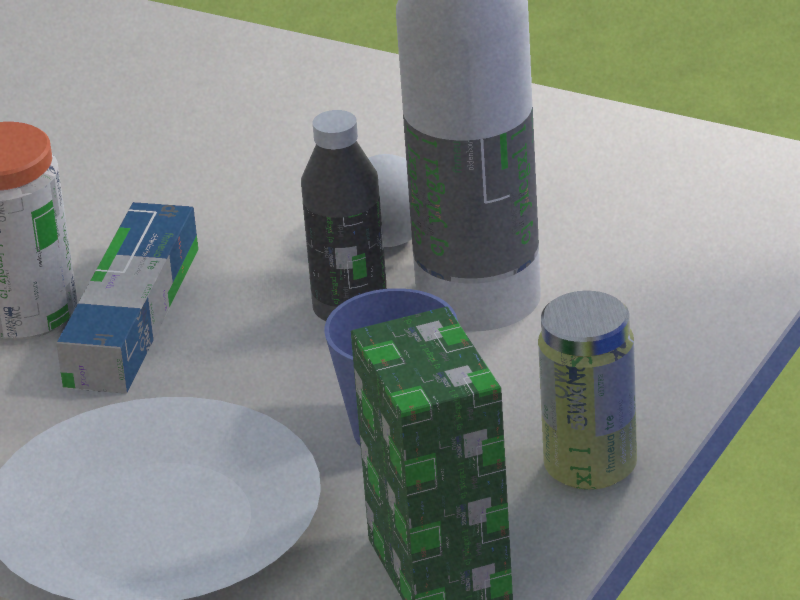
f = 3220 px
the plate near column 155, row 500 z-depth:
2.09 metres
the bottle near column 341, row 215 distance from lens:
2.19 metres
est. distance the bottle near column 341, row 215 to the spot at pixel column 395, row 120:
0.29 metres
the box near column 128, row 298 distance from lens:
2.22 metres
